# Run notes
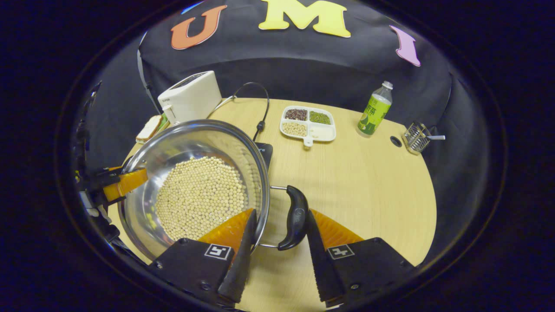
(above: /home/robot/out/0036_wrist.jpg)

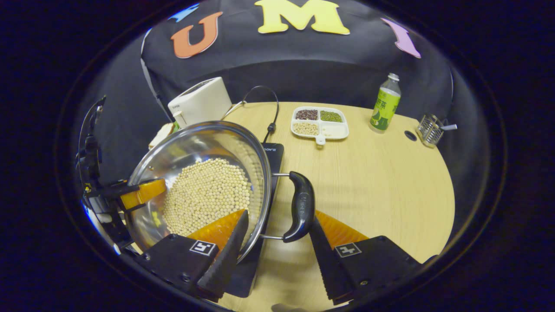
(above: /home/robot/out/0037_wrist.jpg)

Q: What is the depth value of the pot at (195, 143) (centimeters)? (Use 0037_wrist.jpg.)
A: 23.4
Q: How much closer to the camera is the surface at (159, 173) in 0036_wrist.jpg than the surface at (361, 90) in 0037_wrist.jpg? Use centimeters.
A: 26.0
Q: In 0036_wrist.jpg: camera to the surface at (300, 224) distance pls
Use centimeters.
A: 11.5
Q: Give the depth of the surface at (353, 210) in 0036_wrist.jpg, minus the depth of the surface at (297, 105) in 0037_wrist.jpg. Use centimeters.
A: -22.2
